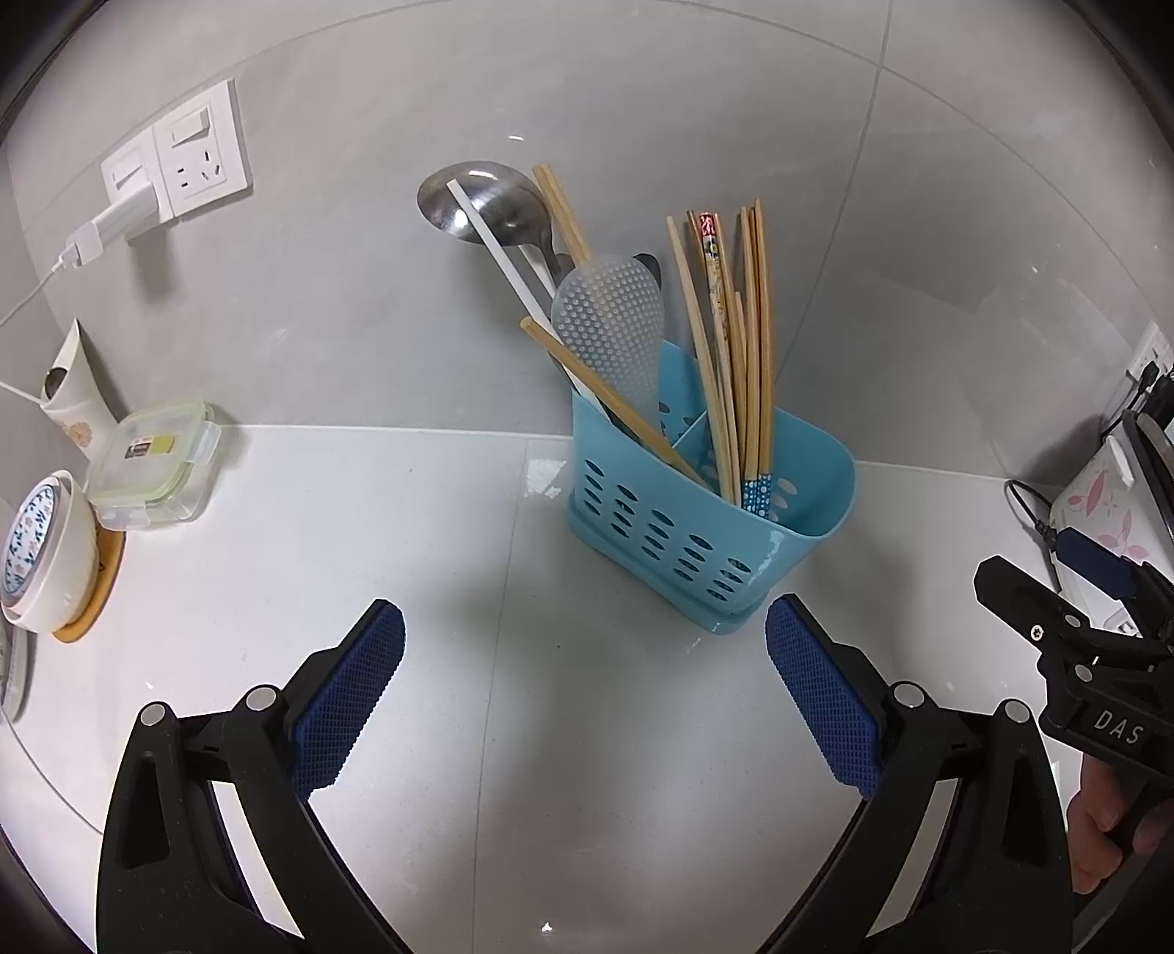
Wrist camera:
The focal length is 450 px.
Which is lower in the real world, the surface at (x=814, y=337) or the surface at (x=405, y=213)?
The surface at (x=814, y=337)
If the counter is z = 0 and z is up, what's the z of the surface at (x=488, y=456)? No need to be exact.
0 cm
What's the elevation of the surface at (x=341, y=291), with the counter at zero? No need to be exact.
15 cm
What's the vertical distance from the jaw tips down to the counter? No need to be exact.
17 cm
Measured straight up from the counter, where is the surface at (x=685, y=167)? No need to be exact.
24 cm
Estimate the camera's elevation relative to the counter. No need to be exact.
29 cm
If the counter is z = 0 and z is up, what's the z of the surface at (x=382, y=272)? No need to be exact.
16 cm
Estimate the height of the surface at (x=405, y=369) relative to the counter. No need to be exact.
7 cm
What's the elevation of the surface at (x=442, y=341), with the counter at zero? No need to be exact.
10 cm
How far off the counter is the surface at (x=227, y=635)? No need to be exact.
0 cm
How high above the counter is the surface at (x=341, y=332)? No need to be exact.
11 cm
